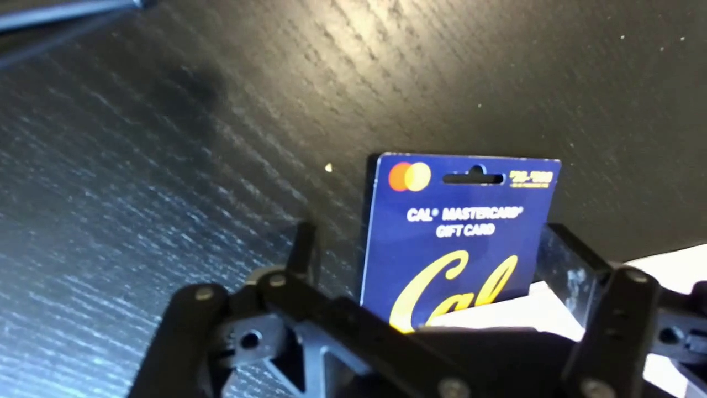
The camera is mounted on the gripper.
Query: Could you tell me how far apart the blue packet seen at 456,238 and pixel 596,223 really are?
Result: 0.089 meters.
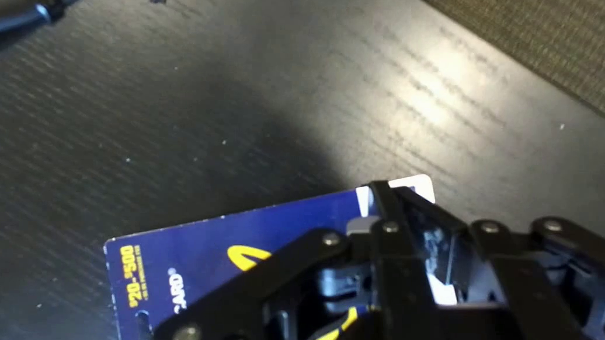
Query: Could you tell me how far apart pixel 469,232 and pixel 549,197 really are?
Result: 0.072 meters.
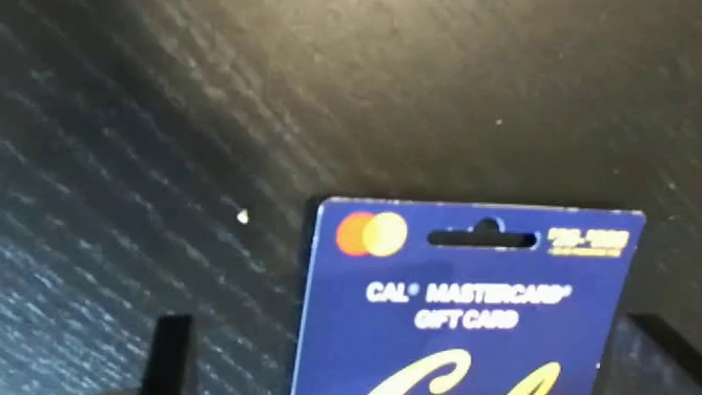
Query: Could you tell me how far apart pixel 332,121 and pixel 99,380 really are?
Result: 0.089 meters.
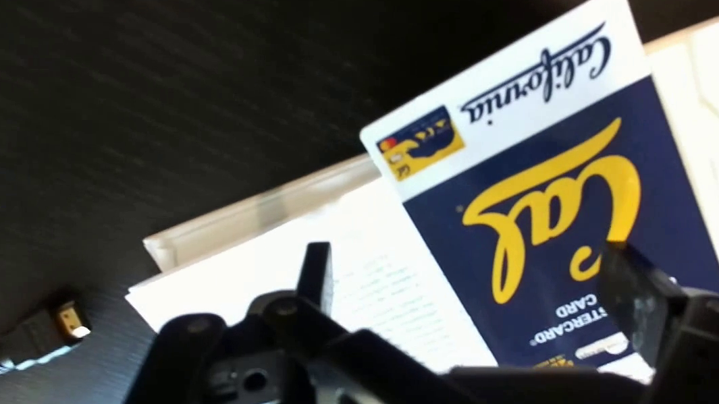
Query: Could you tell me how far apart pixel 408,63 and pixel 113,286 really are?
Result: 0.149 meters.
